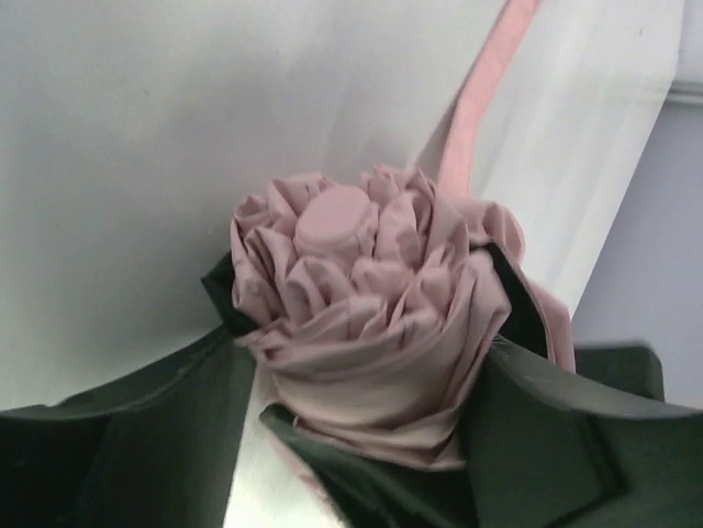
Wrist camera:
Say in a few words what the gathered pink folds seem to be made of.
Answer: Thin, smooth fabric
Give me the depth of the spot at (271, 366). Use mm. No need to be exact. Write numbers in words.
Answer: One hundred one millimetres.
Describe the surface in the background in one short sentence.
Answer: It is a smooth, plain white surface with a grey area beyond its edge.
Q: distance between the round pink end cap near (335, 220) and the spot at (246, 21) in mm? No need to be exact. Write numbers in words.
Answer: Sixty millimetres.
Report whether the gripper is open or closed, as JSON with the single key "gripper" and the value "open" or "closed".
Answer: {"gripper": "open"}
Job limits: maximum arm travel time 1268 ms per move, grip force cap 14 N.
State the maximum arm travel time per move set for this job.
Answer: 1268 ms
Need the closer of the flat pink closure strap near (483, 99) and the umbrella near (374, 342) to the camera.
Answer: The umbrella.
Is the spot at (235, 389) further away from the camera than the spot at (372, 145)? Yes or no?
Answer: No.
